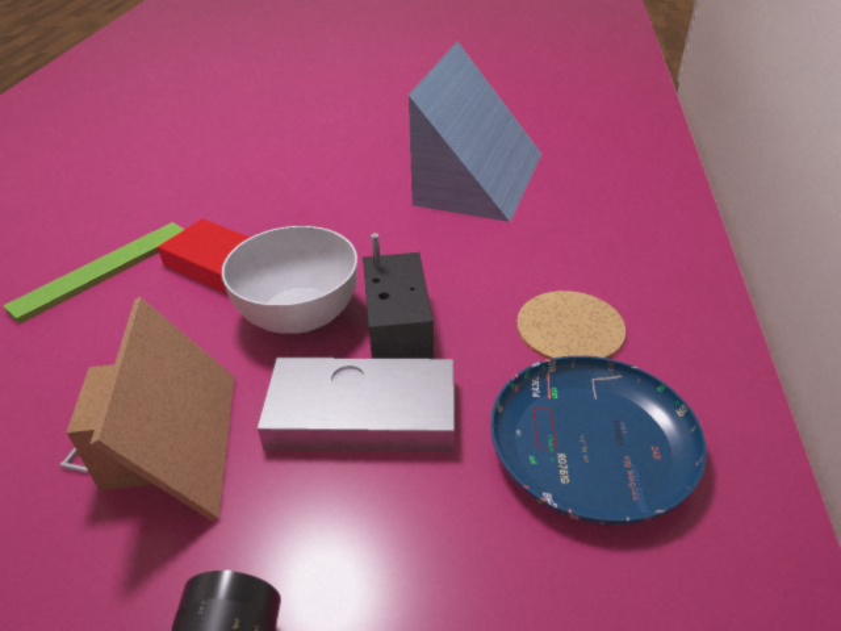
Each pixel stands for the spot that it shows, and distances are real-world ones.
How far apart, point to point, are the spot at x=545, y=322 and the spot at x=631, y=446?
13.3cm
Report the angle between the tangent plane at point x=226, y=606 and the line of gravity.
76°
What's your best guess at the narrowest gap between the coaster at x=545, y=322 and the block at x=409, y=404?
7.1cm
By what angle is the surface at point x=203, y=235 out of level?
0°
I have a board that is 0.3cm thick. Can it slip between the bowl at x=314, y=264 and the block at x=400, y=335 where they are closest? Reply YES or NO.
YES
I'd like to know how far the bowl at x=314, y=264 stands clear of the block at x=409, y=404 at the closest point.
2.8cm
